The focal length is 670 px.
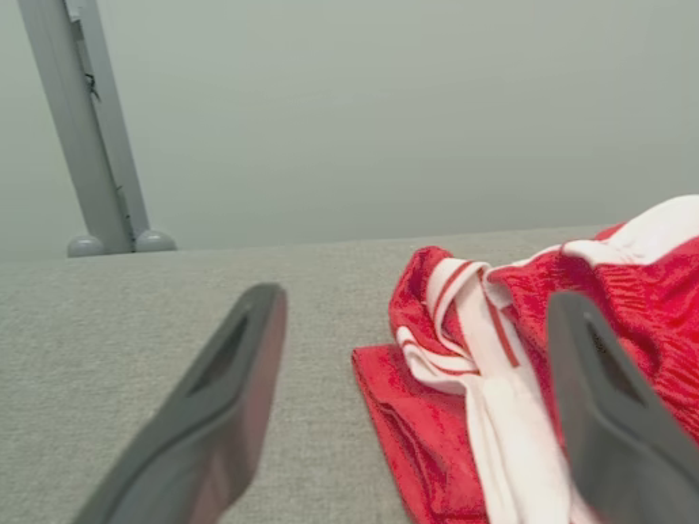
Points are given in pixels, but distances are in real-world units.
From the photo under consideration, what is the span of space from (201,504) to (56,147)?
2.182 ft

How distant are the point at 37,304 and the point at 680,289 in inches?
12.32

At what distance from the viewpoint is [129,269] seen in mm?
405

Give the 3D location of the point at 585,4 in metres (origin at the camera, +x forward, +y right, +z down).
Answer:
(0.585, 0.212, -0.233)

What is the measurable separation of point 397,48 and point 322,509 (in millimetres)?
483

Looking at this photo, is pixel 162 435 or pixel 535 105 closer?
pixel 162 435

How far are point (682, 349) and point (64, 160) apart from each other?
0.629m

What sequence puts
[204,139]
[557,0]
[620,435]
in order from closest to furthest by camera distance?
[620,435], [557,0], [204,139]

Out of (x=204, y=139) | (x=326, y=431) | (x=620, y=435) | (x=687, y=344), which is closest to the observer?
(x=620, y=435)

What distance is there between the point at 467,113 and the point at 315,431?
45.6cm

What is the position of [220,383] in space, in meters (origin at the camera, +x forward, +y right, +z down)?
(0.086, -0.016, 0.015)

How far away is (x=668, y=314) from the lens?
0.222 metres

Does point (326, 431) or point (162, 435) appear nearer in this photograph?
point (162, 435)

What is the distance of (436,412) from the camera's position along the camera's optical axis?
0.241 m

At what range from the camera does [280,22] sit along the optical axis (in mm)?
607

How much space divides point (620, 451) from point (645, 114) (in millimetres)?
637

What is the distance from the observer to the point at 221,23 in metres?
0.609

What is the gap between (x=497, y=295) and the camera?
10.49 inches

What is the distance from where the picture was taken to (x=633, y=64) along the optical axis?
1.998 feet

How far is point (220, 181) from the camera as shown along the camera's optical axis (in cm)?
68.8

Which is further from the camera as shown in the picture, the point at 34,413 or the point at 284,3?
the point at 284,3

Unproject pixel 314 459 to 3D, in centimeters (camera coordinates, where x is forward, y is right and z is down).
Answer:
(24.3, -1.3, 7.2)

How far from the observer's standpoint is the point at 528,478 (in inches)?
7.96
